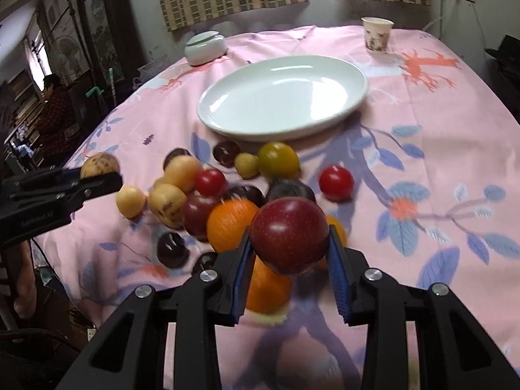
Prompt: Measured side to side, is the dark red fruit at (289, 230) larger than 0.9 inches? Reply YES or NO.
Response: YES

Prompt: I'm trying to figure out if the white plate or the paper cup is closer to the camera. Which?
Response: the white plate

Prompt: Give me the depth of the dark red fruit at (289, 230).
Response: approximately 3.7 inches

